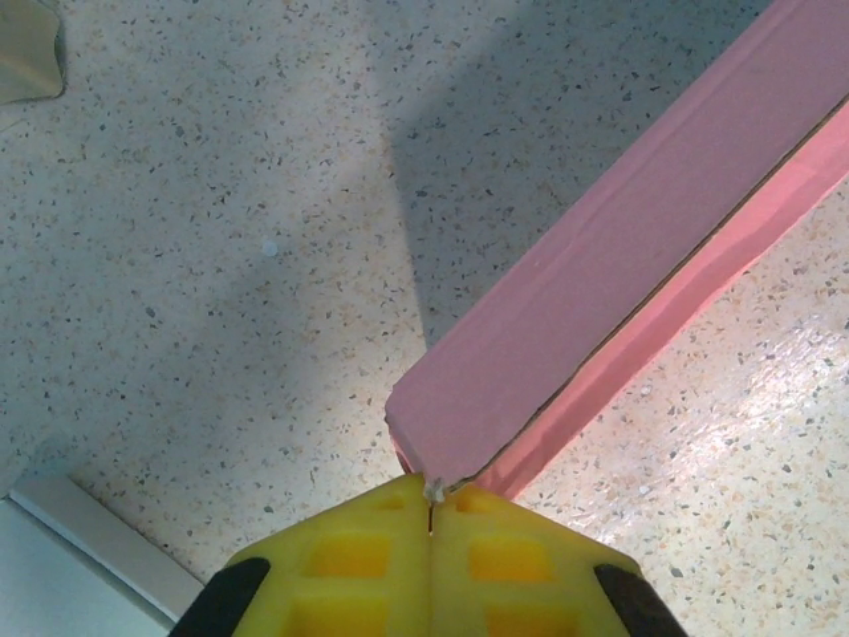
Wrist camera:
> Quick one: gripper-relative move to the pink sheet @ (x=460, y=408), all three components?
0.005 metres right / 0.018 metres up / 0.005 metres forward
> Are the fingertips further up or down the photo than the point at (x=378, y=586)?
up
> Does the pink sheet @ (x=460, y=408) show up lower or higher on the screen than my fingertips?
higher
